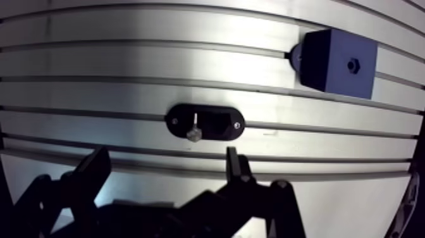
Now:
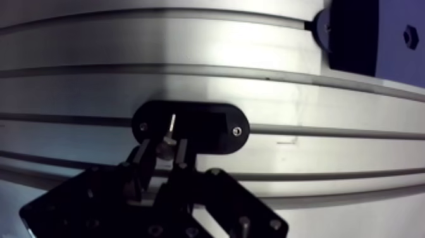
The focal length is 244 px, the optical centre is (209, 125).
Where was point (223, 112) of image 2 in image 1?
[228, 113]
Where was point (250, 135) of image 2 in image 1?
[245, 128]
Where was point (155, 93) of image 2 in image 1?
[182, 99]
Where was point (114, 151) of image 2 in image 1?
[150, 138]
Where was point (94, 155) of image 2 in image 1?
[134, 141]
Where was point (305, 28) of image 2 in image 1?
[284, 57]
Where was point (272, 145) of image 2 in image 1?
[259, 135]
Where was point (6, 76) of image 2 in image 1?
[58, 79]
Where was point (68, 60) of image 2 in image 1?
[118, 72]
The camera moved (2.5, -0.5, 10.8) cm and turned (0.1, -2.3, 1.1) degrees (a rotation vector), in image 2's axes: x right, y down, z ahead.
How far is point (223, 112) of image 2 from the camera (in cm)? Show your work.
Match in image 1: (228, 113)
Lens distortion: small
Corrected for the turn = (228, 113) rotated by (-0.1, 2.3, -1.1) degrees = (238, 113)
Disparity in x = 238 − 223 = 15 px
Pixels from centre = 238 − 209 = 29 px
Depth = (focal length × move right − pixels from centre × move ahead) / disparity = (244 × 2.5 − 29 × 10.8) / 15 = (610 − 313.2) / 15 = 296.8 / 15 = 19.8 cm
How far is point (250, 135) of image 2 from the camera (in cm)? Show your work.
Match in image 1: (245, 128)
Lens distortion: small
Corrected for the turn = (245, 128) rotated by (-0.1, 2.3, -1.1) degrees = (255, 128)
Disparity in y = 128 − 135 = -7 px, too small to triangulate
Depth ≈ 22.2 cm
